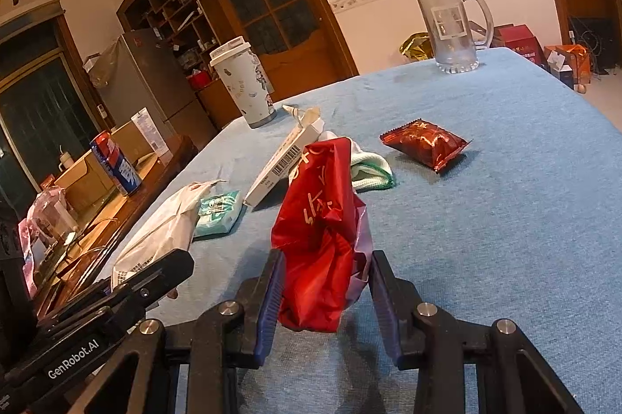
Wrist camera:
Question: If rows were numbered upward starting from the bottom edge, which of the dark red snack packet at pixel (426, 143) or the crumpled red wrapper would be in a lower-numbered row?
Answer: the crumpled red wrapper

Question: Under the convention that brightness falls off with distance from the lens in a depth image, which object shows up more dimly, the dark red snack packet at pixel (426, 143) or the crumpled red wrapper?
Answer: the dark red snack packet

Question: Placing cropped thumbnails of the dark red snack packet at pixel (426, 143) and the crumpled red wrapper side by side in their original left-to-right order, which would be at the left end, the crumpled red wrapper or the dark red snack packet at pixel (426, 143)?
Answer: the crumpled red wrapper

Question: Supposing the image were spun a quarter turn four times, would the crumpled red wrapper lie to the left or right of the dark red snack packet at pixel (426, 143)?
Answer: left

Question: Suppose the dark red snack packet at pixel (426, 143) and the crumpled red wrapper were shifted, keeping their distances from the camera, so it looked straight through both. Which would be at the back, the dark red snack packet at pixel (426, 143) or the crumpled red wrapper?
Answer: the dark red snack packet

